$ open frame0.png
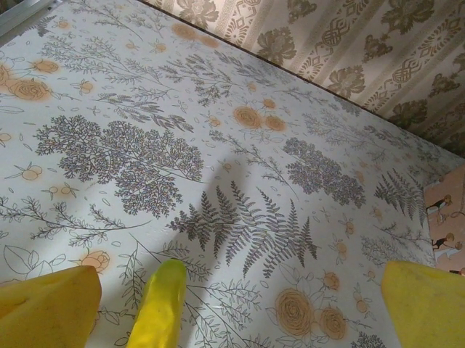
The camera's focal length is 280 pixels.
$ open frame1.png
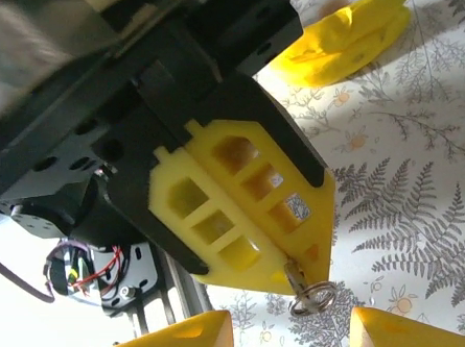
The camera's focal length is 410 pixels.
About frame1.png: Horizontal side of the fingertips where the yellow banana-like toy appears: right
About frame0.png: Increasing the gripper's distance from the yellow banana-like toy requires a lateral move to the right.
